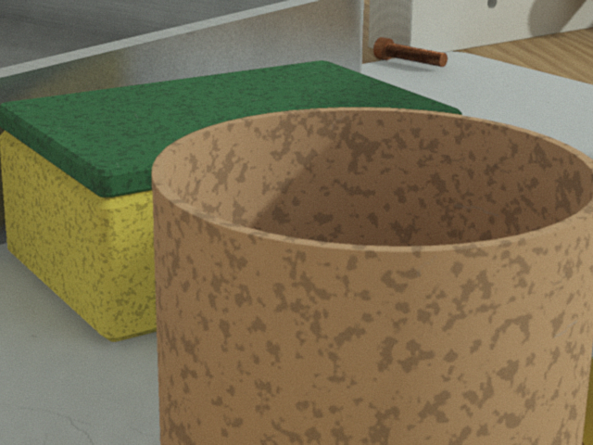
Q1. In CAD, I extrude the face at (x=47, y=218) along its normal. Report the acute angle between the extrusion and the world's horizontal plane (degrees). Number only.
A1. 0

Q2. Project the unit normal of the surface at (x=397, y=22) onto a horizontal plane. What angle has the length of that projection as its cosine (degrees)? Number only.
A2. 0

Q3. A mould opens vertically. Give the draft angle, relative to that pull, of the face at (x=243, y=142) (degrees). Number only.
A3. 0

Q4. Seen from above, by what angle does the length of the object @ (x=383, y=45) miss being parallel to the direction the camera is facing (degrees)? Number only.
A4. 50

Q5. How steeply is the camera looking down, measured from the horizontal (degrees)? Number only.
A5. 21

